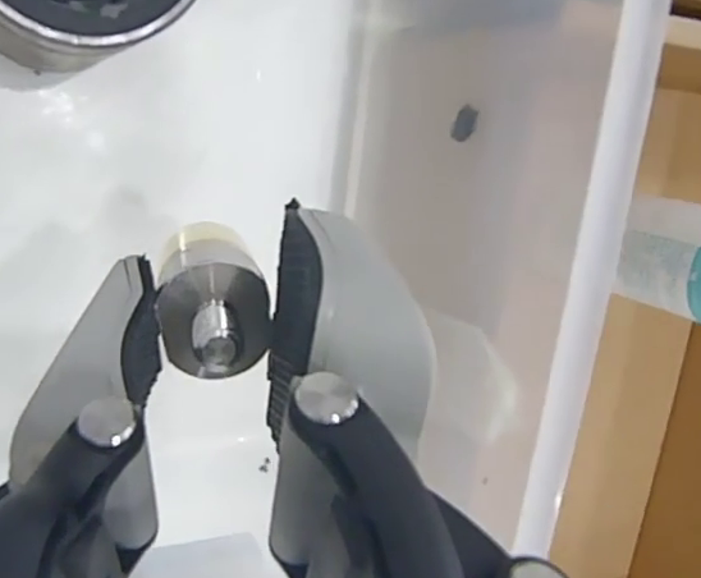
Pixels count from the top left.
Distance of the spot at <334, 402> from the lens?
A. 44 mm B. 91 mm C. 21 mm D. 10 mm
B

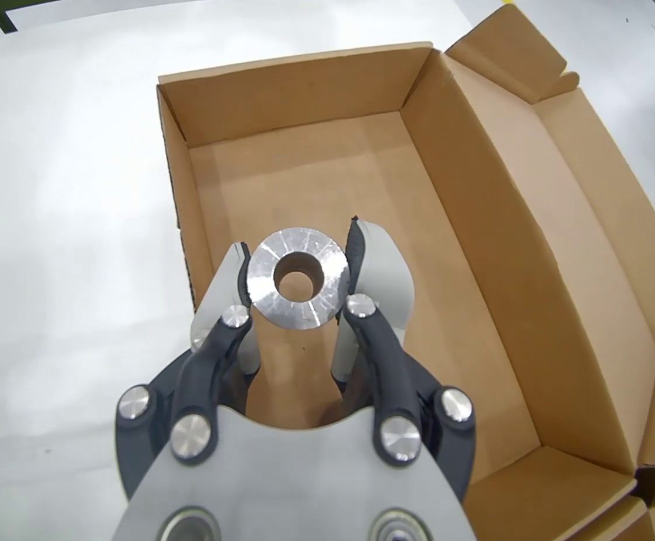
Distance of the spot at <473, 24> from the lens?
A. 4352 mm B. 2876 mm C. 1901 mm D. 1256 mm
D

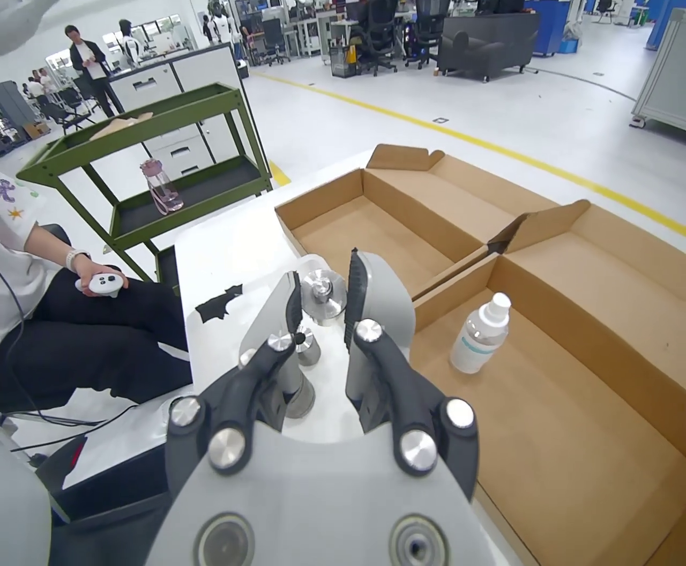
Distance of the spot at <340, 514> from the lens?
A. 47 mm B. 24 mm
A

